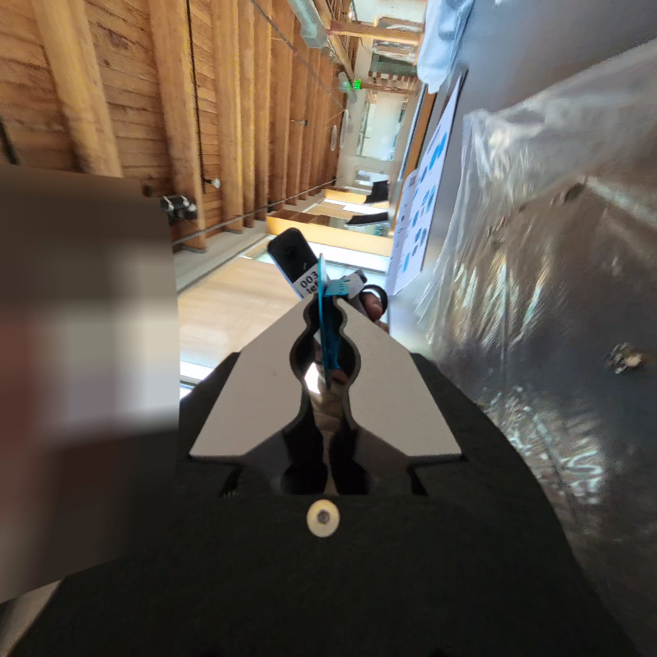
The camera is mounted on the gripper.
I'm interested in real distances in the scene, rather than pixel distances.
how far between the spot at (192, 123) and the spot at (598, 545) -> 4.294 m.
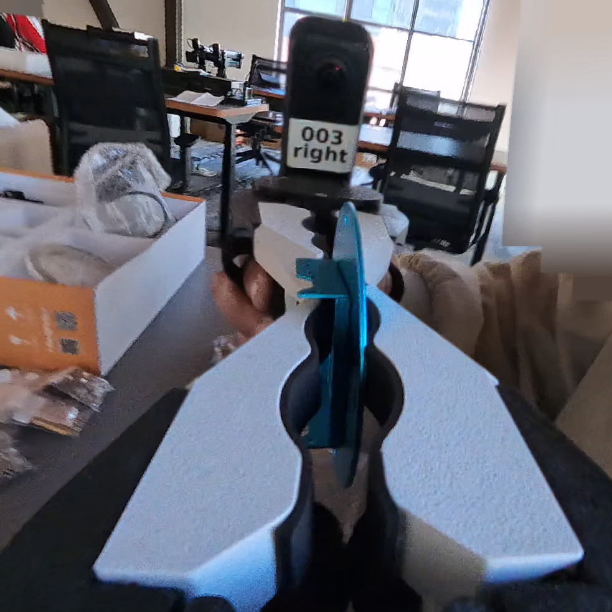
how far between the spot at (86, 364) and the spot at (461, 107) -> 2.046 m.
